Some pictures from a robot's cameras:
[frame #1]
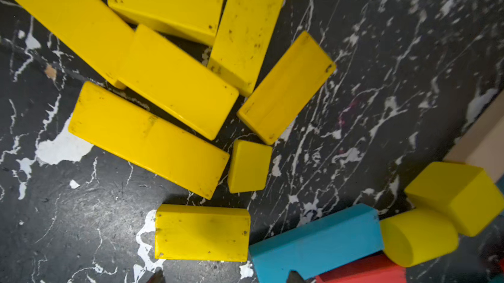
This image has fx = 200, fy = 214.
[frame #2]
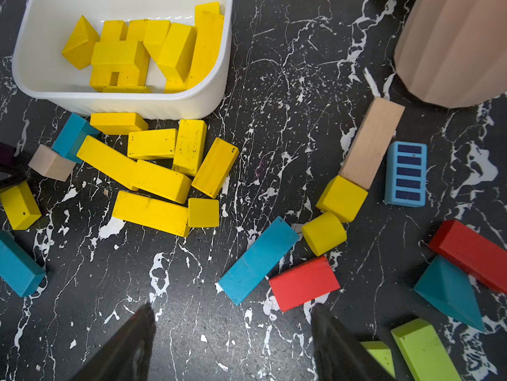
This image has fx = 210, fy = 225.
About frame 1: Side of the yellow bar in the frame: left.
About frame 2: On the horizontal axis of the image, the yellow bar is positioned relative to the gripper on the left.
